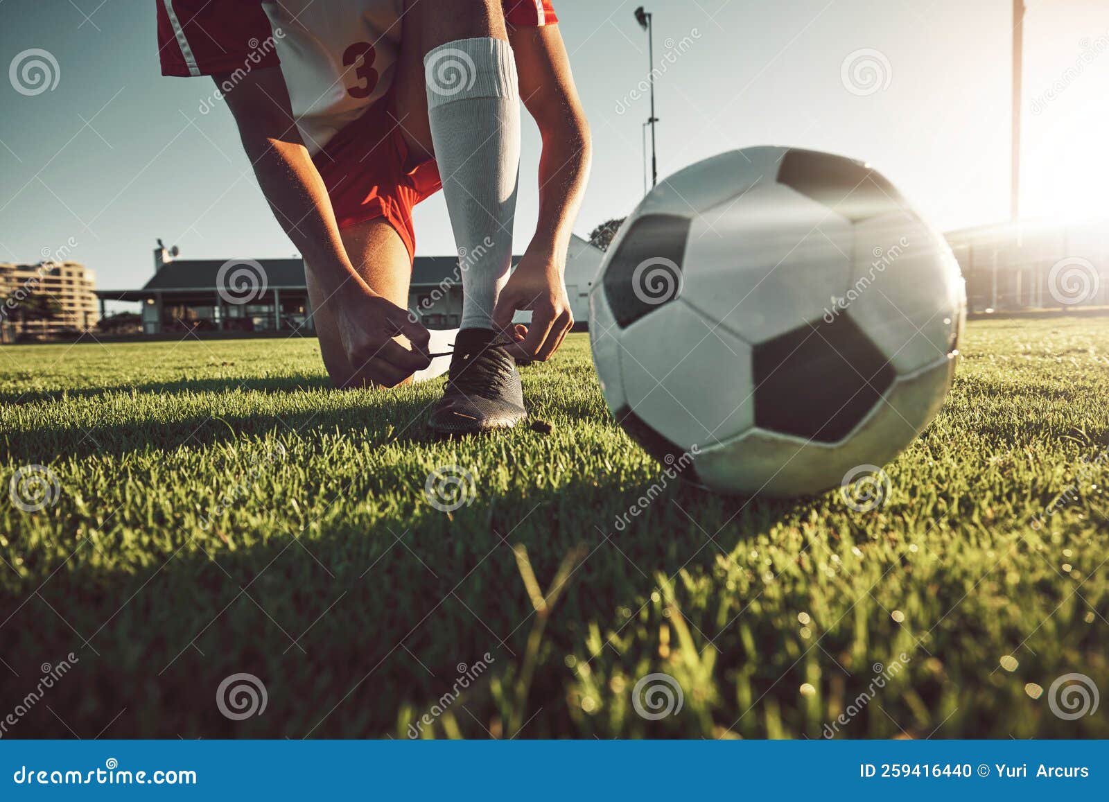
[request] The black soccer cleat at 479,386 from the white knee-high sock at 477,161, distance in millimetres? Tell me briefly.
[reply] It's about 233 millimeters.
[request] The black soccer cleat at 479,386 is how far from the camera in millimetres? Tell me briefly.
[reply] About 704 millimeters.
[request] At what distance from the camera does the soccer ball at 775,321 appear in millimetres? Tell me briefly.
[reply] Approximately 447 millimeters.
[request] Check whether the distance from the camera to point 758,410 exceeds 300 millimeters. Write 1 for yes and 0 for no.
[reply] 1
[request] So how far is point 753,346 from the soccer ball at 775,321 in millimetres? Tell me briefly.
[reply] It's about 20 millimeters.
